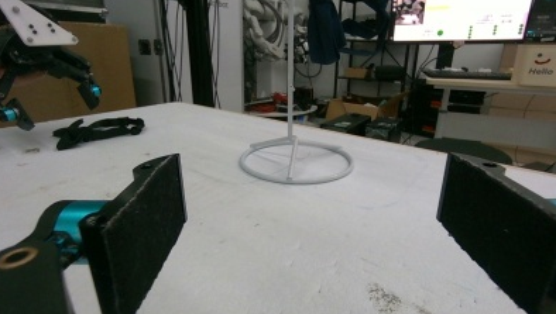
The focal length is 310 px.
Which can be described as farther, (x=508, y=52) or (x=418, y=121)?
(x=418, y=121)

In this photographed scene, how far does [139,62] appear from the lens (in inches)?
91.80

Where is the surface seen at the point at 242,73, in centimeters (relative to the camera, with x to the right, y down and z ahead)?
(-32.9, -76.3, 280.9)

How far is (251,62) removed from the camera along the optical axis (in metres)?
3.117

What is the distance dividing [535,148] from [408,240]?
8.018 feet

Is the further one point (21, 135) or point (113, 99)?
point (113, 99)

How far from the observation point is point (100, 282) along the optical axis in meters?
0.062

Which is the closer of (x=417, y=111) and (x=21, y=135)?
(x=21, y=135)

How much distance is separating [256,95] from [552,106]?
2.435m

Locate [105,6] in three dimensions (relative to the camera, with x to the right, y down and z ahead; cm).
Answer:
(-129.4, -113.1, 228.3)

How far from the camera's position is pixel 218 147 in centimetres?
43.0

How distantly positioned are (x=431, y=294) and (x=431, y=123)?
280.7 cm

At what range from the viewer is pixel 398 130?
6.050ft

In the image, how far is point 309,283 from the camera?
7.29 inches

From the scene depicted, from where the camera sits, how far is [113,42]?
6.240 ft

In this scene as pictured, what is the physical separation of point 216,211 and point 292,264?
0.091m

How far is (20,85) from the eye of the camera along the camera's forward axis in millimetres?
415
